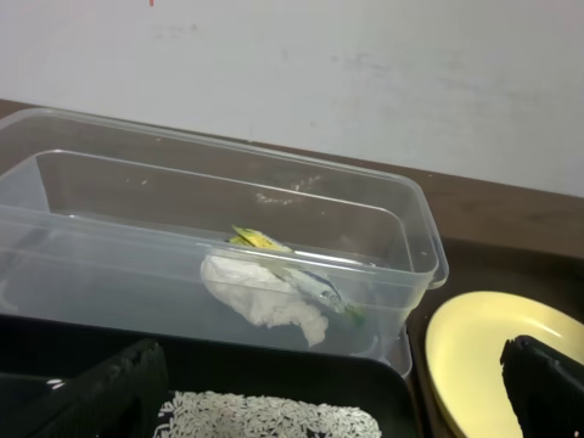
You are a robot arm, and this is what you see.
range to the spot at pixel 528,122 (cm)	56
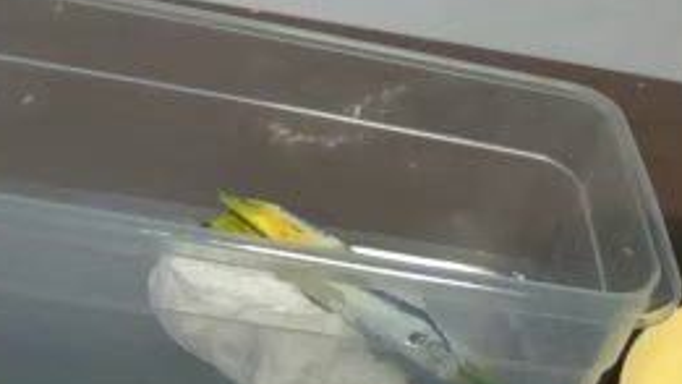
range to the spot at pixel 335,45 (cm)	33
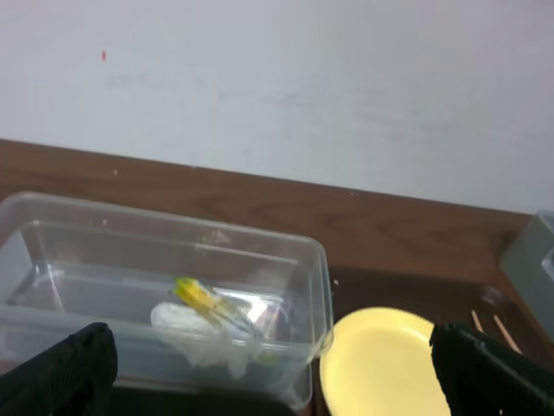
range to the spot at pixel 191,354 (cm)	31
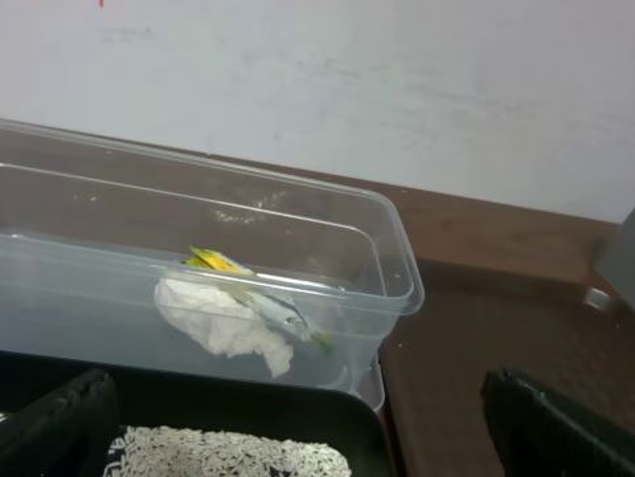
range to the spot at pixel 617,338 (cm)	43
